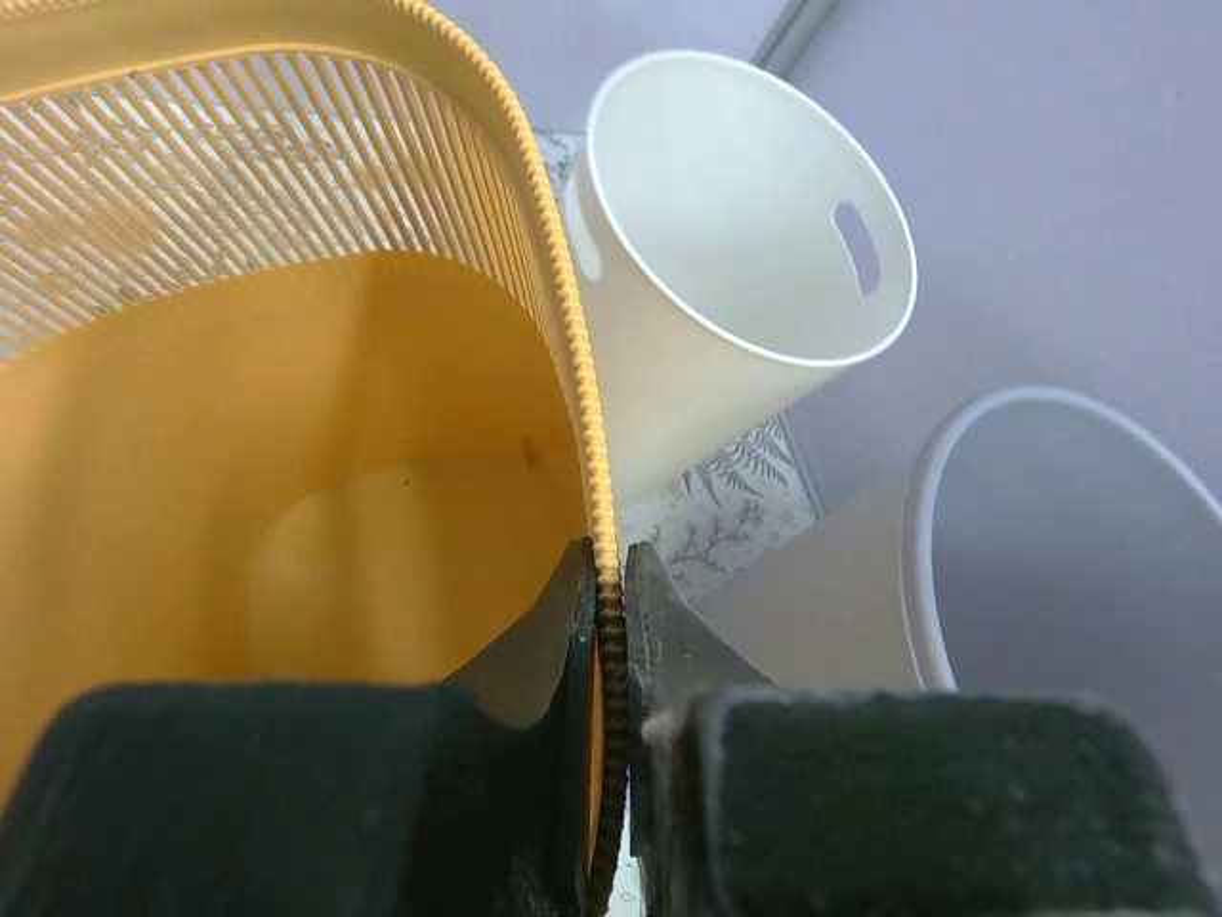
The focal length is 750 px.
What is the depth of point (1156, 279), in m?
0.44
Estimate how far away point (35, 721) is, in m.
0.23
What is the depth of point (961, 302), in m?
0.55
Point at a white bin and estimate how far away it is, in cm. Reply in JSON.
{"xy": [711, 287], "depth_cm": 53.6}
